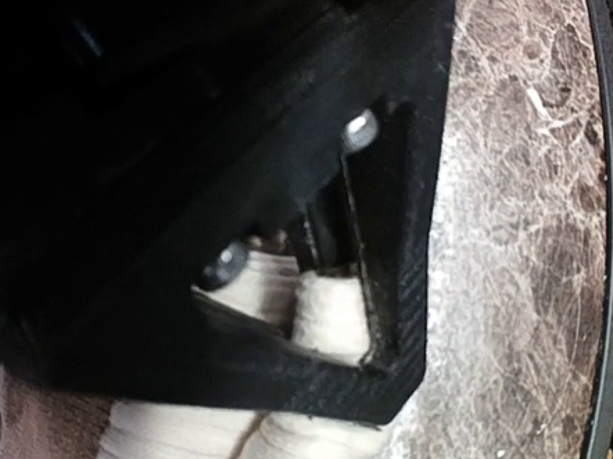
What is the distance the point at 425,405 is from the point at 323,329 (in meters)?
0.046

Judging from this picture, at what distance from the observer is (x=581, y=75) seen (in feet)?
0.441

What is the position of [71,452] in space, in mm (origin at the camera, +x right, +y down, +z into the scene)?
(-54, 52, 93)

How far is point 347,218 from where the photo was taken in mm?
72

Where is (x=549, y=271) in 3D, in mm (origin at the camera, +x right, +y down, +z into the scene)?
(67, 11, 119)

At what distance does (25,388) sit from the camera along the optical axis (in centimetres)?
9.8

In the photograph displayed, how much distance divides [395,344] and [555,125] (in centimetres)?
9.2

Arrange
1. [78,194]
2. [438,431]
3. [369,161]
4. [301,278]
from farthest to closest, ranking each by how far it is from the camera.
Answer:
[438,431], [301,278], [369,161], [78,194]

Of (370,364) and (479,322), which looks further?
(479,322)

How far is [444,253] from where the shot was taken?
11.8cm

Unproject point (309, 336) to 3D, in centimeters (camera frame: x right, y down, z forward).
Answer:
(0.1, 1.9, 8.3)

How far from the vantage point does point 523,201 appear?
12.3cm

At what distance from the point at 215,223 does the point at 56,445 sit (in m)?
0.089

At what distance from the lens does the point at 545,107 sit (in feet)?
0.427

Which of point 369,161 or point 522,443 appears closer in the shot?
point 369,161

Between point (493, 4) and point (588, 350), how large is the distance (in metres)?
0.110

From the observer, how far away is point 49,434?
0.094m

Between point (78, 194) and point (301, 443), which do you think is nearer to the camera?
point (78, 194)

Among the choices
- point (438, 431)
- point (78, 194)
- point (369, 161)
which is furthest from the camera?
point (438, 431)

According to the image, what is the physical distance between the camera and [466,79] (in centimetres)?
12.9

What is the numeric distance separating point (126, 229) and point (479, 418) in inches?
4.17

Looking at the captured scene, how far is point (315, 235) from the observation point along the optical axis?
7.9cm
